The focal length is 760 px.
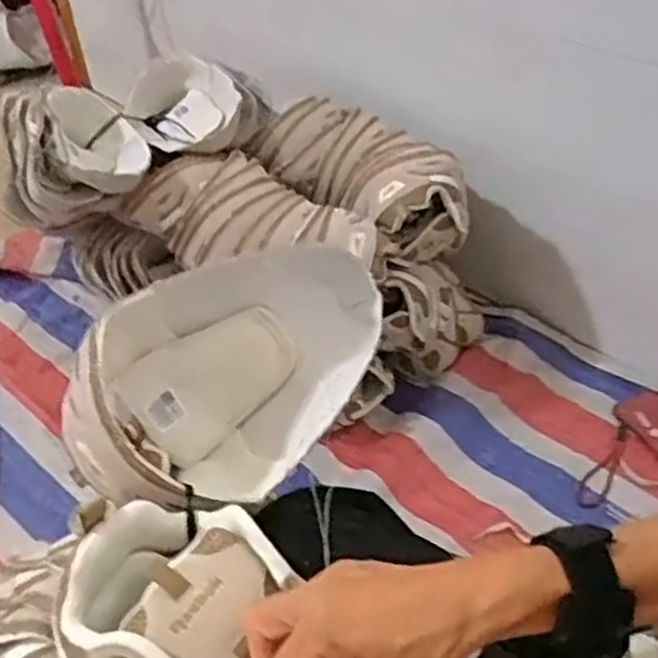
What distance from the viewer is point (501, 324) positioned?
1.145m

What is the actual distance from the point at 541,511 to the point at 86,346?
64.9 centimetres

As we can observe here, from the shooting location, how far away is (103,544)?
429 millimetres

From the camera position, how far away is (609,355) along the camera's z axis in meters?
1.095

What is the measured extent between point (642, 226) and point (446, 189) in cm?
27.9

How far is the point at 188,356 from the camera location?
1.847ft

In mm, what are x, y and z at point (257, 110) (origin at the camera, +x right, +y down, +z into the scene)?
(-103, -318, 1106)

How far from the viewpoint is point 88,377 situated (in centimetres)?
47.6

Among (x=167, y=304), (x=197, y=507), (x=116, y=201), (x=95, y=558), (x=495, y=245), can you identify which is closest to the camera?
(x=95, y=558)

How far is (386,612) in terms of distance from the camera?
333 mm

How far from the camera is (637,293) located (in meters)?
1.050

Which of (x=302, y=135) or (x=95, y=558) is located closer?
(x=95, y=558)

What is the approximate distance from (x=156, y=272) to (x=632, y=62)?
26.21 inches

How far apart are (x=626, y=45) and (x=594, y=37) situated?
78mm

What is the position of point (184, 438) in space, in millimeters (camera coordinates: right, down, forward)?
(-107, 81, 558)

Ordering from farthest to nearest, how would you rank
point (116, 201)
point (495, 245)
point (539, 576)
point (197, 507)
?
point (495, 245) > point (116, 201) > point (197, 507) > point (539, 576)

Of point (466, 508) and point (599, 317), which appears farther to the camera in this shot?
point (599, 317)

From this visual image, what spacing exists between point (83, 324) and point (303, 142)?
0.498 m

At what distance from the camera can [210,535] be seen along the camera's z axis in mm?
420

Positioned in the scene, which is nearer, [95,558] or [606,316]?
[95,558]

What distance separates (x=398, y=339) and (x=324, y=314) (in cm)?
39.2

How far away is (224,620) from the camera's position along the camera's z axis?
388 millimetres

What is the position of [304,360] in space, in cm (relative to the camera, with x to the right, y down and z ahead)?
(-1.9, 2.5, 59.0)
